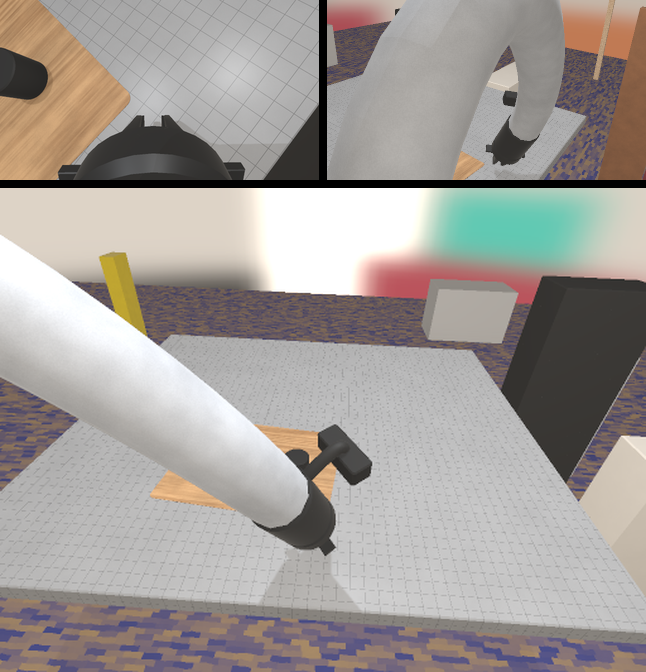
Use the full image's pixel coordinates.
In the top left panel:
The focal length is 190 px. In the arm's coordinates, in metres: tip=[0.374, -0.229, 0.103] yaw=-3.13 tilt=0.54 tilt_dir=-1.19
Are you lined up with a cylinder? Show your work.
Cylinder: pixel (21, 76)
Where the gripper would land: (158, 124)
Gap right in the image ≈ -0.119 m
Gap up in the image ≈ 0.041 m
Image right, in the arm's axes = (cos(yaw), sin(yaw)) = (cos(-3.13), sin(-3.13)) = (-1.000, -0.012)
Image up, in the arm's axes = (-sin(yaw), cos(yaw)) = (0.012, -1.000)
Move = gap right × image right + gap up × image up = -0.119 × (-1.000, -0.012) + 0.041 × (0.012, -1.000) = (0.119, -0.040) m
New position = tip + move = (0.374, -0.229) + (0.119, -0.040) = (0.493, -0.269) m
Length of the move = √(0.119² + (-0.040)²) = 0.126 m
Lined up (within 0.02 m)? 0.126 ≥ 0.02, so no
